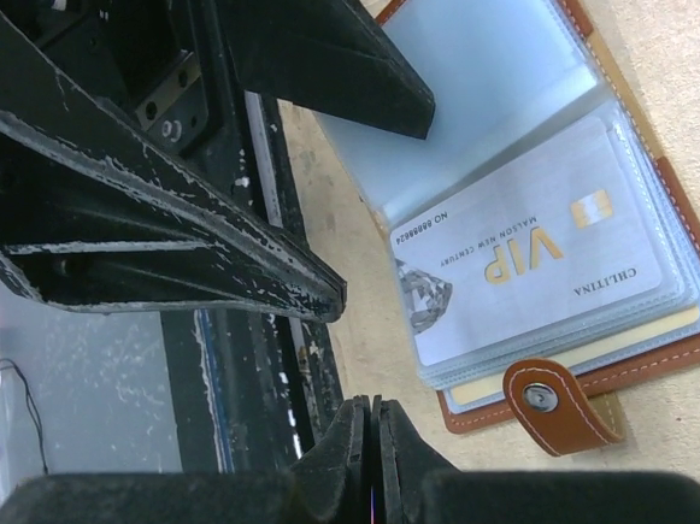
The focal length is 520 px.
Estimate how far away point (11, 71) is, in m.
0.092
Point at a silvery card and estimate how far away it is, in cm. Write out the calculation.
Position in the image: (529, 252)
Edges: (494, 173), (545, 327)
Size in pixels = sqrt((545 - 494)^2 + (327 - 173)^2) = 162 px
Real size ≈ 5.4 cm
Depth = focal length * real size / size in pixels = 520 * 5.4 / 162 = 17.3 cm
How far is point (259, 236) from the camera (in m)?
0.121
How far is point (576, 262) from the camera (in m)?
0.155
